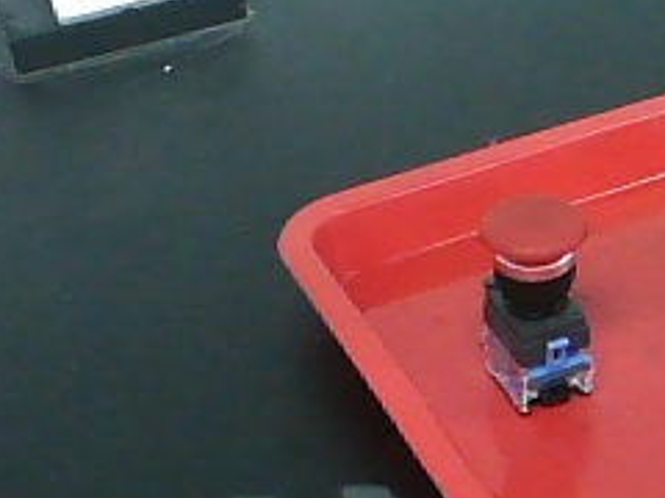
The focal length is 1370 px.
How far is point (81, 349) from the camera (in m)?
0.59
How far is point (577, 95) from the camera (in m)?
0.72
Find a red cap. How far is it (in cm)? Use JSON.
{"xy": [533, 233], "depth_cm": 48.3}
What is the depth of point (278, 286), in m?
0.61
